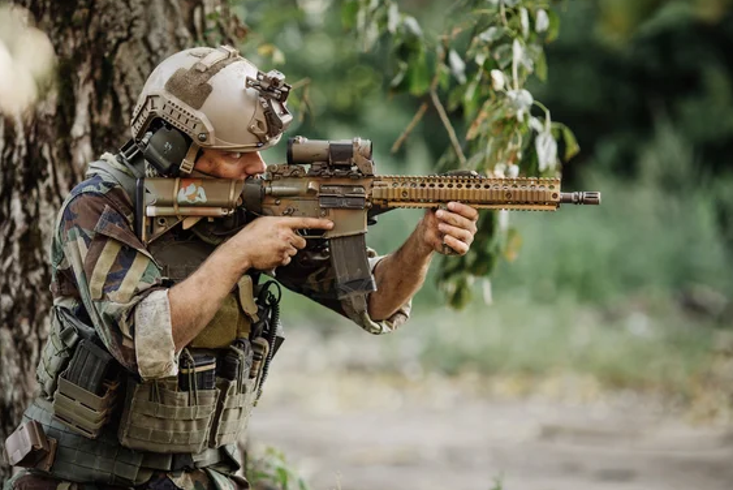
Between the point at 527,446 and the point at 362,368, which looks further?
the point at 362,368

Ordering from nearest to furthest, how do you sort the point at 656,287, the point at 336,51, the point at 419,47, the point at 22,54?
the point at 22,54 < the point at 419,47 < the point at 656,287 < the point at 336,51

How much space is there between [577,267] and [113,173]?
1706cm

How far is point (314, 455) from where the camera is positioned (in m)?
15.9

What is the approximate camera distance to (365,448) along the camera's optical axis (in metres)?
16.3

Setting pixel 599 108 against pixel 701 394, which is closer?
pixel 701 394

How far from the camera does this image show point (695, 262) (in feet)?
77.0

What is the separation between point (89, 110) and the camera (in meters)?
9.02

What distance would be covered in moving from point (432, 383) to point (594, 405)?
6.64ft

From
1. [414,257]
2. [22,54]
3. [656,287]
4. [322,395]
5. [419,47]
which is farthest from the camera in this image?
[656,287]

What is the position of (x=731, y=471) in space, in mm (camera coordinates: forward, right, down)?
(14963, 2220, 1376)

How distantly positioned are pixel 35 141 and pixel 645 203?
16843mm

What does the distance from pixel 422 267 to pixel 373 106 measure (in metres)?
25.7

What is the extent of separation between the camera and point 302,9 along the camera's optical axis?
47.0 ft

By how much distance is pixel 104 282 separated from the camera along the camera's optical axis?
6598mm

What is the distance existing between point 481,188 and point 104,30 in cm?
241

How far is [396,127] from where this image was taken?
31.9 meters

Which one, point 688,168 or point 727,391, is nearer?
point 727,391

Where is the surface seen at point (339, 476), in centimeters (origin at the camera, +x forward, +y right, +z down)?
(935, -10, 88)

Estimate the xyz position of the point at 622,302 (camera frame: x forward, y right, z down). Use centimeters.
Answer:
(2288, 239, 54)

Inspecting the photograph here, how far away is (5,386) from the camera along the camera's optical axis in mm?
9056

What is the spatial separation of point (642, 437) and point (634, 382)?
258cm

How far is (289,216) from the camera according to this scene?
711 centimetres
